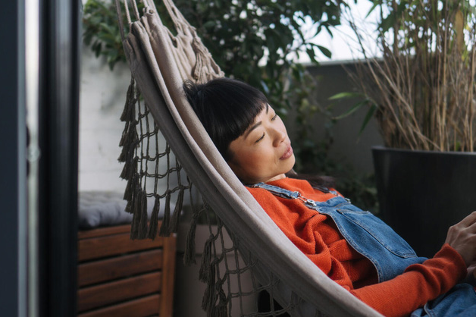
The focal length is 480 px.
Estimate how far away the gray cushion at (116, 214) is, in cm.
155.8
